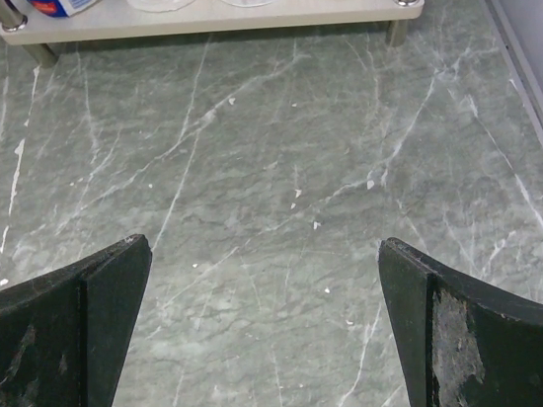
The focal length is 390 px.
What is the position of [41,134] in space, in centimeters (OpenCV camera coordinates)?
(-28.1, -8.4, 47.5)

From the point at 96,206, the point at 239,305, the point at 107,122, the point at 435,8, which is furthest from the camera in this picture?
the point at 435,8

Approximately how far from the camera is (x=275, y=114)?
0.459 metres

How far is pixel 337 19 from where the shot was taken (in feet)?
1.442

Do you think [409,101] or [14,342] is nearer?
[14,342]

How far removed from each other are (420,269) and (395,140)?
349 millimetres

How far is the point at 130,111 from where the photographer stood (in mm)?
478

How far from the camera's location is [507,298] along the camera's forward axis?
3.42 inches

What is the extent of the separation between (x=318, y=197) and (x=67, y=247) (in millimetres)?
272

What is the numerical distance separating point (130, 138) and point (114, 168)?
4.2 centimetres

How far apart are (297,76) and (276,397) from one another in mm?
356

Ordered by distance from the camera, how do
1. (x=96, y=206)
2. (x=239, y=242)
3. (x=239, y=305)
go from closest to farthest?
(x=239, y=305)
(x=239, y=242)
(x=96, y=206)

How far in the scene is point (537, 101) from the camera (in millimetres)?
448

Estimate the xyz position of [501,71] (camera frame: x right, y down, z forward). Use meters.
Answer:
(0.279, -0.160, 0.460)

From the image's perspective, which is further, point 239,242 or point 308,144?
point 308,144

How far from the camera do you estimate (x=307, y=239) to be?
1.301 ft

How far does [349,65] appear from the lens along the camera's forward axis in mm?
479

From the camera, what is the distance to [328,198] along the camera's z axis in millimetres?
412

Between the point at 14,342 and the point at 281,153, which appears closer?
the point at 14,342

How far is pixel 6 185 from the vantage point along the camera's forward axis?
45.1cm

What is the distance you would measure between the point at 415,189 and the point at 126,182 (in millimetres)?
317

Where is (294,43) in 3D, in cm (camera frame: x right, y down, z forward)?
(3.0, -20.7, 50.0)

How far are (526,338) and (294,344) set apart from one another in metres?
0.313
